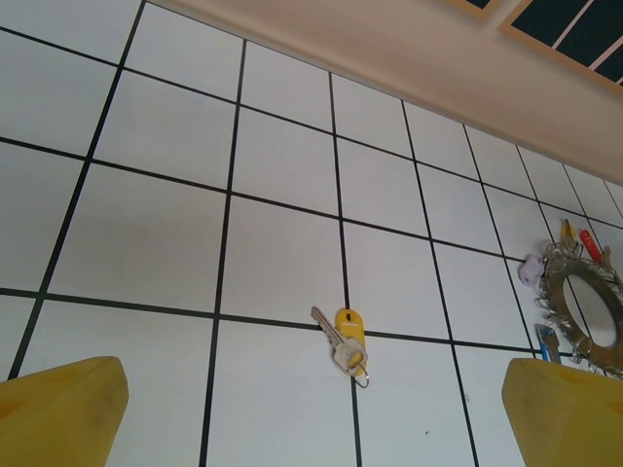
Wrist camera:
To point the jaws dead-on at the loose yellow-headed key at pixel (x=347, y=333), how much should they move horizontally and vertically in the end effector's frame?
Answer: The in-plane displacement from the gripper axis to the loose yellow-headed key at pixel (x=347, y=333) amounts to 2.5 centimeters to the right and 11.9 centimeters down.
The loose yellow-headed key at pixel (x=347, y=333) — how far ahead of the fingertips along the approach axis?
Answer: That'd be 15.4 centimeters.
